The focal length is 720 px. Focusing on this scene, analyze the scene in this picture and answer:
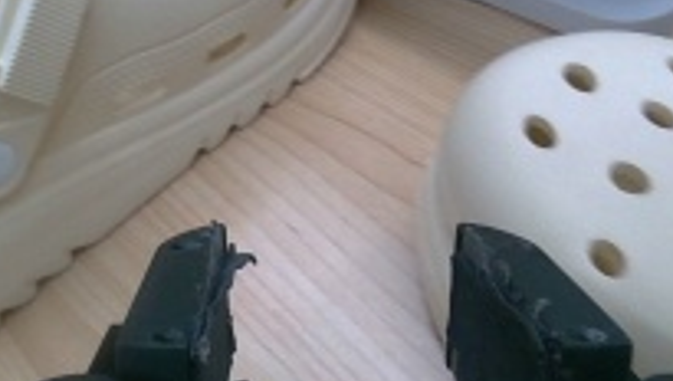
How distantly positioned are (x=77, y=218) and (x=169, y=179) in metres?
0.038

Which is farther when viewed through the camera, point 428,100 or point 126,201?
point 428,100

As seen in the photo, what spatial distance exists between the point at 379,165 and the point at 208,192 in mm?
61

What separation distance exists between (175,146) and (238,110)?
0.091 feet

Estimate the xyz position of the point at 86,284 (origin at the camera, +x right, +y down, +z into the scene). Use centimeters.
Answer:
(-8.4, 3.2, 23.4)

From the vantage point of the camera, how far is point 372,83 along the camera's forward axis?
10.89 inches

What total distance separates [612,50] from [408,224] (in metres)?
0.077

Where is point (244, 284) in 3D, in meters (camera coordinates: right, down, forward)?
(-0.030, 0.030, 0.225)

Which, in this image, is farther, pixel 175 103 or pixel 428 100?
pixel 428 100

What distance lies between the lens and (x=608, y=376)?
7.4 centimetres

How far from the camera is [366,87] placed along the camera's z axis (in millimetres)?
276

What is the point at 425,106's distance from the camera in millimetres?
265

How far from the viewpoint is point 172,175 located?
25.5 cm

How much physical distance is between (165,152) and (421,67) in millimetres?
102

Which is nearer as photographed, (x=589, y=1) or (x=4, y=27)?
(x=4, y=27)

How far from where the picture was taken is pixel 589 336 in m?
0.074

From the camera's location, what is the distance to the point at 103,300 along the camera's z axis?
0.229 meters

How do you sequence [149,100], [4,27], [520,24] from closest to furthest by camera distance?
[4,27] < [149,100] < [520,24]

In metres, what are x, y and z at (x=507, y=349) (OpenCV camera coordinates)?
(0.020, 0.019, 0.084)

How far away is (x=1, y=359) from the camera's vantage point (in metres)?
0.219

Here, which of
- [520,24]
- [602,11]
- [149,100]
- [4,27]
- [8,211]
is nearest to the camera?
[4,27]

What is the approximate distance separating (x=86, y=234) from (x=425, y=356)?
0.120 meters

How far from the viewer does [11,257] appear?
0.216 m
